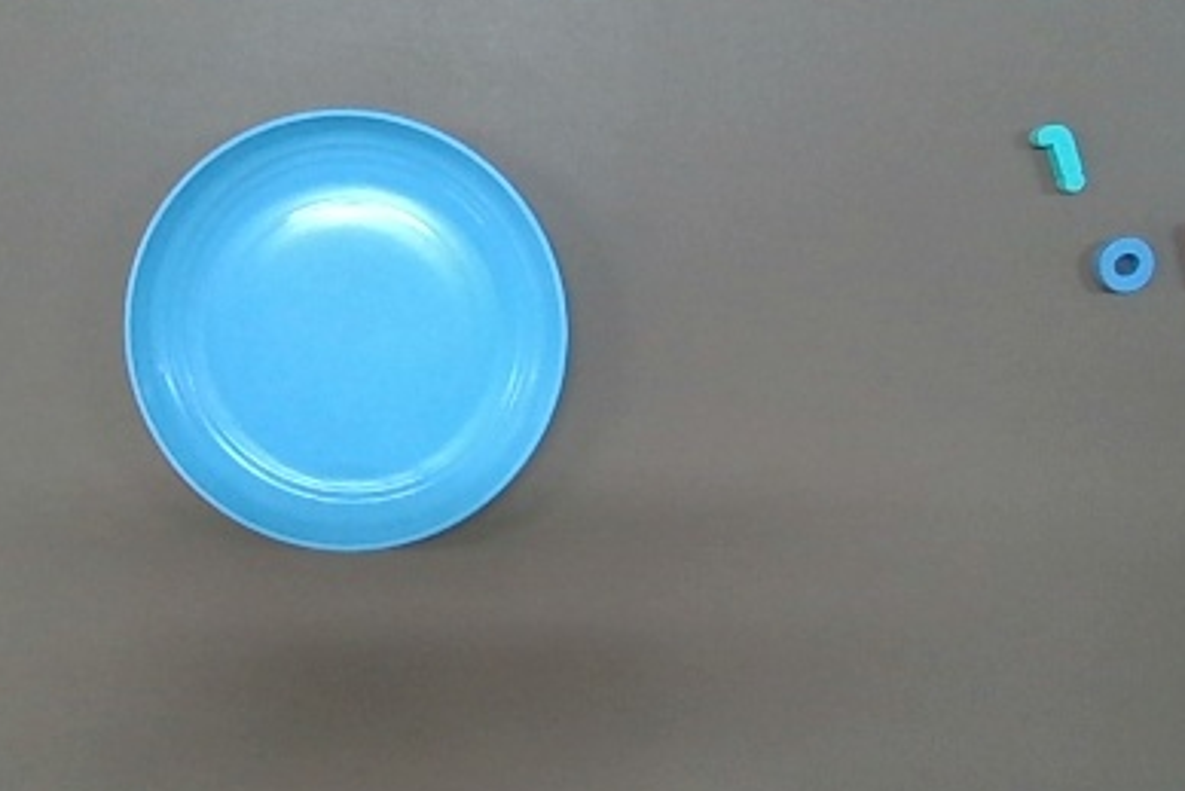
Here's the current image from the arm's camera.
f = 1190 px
Find the depth of the blue plate at pixel (349, 316). Use cm.
Answer: 54.5 centimeters.
Determine whether the blue plate at pixel (349, 316) is wider than 31 centimeters.
Answer: Nope.
